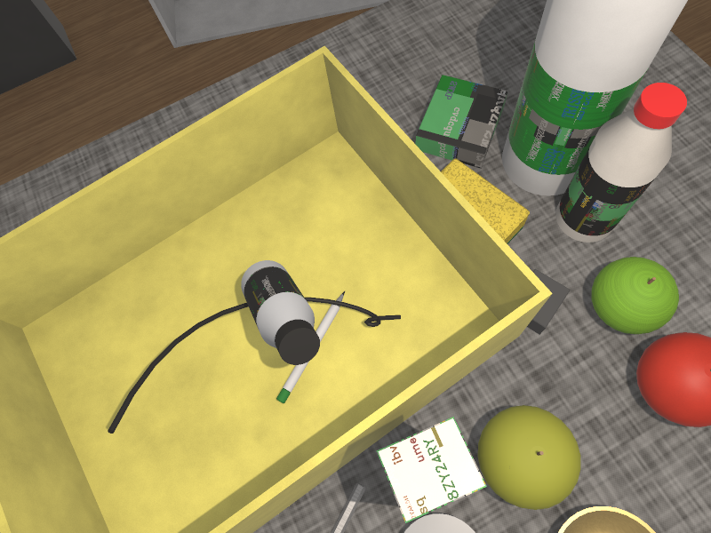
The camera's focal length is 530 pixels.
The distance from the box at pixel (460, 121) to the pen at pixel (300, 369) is 30.2 cm.
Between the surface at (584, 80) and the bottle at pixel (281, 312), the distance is 28.1 cm.
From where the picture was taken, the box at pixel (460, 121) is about 55.0 cm away.
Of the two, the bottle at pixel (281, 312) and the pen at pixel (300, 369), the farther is the pen.
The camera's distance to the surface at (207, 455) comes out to 46.9 cm.
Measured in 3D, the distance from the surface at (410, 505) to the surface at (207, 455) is 25.7 cm.
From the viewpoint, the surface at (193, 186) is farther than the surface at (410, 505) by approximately 24.5 cm.
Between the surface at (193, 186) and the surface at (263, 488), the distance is 29.0 cm.
